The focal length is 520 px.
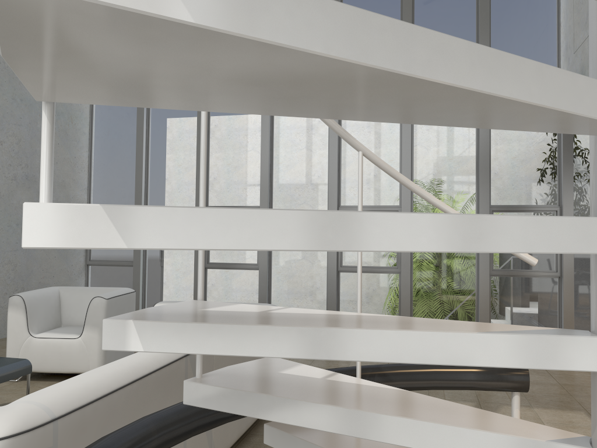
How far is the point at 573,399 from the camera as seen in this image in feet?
12.7

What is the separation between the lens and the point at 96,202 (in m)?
7.48

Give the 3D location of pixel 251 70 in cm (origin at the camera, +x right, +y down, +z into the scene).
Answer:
(-5, -17, 57)

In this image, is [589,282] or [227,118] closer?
[589,282]

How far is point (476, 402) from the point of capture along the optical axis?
3.77 meters

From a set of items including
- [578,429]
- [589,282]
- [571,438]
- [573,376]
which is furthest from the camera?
[589,282]

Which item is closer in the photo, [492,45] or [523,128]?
[523,128]

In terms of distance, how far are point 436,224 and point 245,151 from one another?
636 cm

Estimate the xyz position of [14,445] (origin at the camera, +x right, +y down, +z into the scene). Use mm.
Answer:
(-682, 534, 1244)

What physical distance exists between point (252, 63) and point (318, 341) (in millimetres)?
554

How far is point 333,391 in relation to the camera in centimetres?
123

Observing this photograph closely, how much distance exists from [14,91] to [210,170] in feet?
8.21

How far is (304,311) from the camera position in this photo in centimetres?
115

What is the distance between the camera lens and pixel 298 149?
269 inches

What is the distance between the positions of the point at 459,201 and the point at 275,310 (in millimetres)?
5576

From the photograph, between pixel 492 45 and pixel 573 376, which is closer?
pixel 573 376

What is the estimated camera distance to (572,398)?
392cm

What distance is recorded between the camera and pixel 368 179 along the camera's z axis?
660 cm

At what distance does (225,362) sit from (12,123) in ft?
16.4

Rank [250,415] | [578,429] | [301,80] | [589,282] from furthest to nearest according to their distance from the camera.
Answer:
[589,282] > [578,429] > [250,415] > [301,80]

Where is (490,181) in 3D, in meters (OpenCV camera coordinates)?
(2.32, -0.52, 6.26)

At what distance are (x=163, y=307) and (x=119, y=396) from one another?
2.19 ft

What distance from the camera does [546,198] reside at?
6.11 metres
